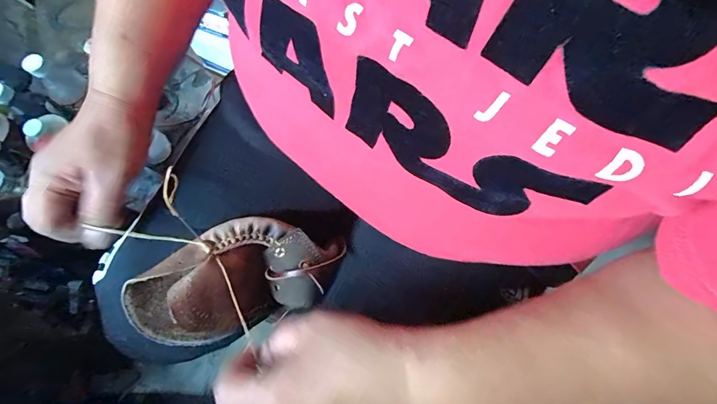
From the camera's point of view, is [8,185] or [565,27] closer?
[565,27]

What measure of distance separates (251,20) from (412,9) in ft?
0.300

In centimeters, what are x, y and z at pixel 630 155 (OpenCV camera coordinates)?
(9.1, -1.6, 12.3)

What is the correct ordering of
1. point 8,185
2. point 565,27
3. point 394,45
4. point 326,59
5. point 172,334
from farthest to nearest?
point 8,185
point 172,334
point 326,59
point 394,45
point 565,27

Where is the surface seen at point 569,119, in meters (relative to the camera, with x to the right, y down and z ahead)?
(0.070, -0.027, 0.123)

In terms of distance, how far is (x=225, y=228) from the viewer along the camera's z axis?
29.0 cm

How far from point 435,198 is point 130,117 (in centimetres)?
23.7

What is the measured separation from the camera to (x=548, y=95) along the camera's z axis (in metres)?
0.121

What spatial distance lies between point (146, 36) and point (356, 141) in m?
0.202

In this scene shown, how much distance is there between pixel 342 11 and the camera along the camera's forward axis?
145 mm

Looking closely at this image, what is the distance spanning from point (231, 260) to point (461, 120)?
0.218 m

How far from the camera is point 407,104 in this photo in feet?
0.504

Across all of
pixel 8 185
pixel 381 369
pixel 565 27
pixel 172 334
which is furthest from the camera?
pixel 8 185

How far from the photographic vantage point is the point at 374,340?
8.41 inches

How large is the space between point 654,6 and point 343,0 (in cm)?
10.0

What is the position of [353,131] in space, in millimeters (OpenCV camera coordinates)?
(-3, -37, 193)

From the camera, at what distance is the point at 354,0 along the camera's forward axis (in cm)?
14.1

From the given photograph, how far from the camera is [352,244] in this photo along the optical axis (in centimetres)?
32.4

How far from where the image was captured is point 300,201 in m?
0.326

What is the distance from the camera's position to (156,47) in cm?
28.5

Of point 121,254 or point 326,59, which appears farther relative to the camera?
point 121,254

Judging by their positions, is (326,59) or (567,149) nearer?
(567,149)

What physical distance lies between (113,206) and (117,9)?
144mm
